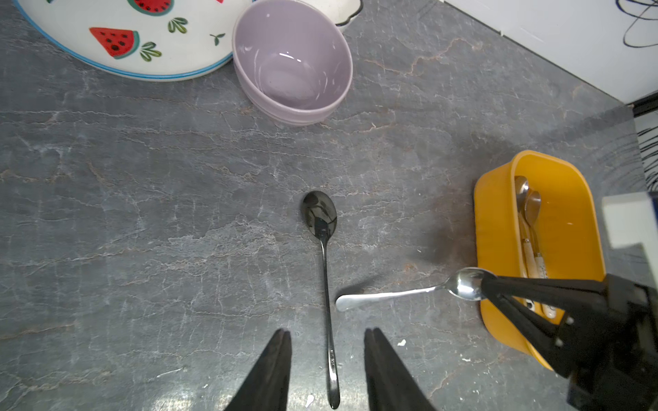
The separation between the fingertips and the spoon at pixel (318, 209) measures 17.3 cm.
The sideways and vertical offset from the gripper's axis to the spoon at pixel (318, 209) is 0.9 cm to the left and 3.1 cm down.
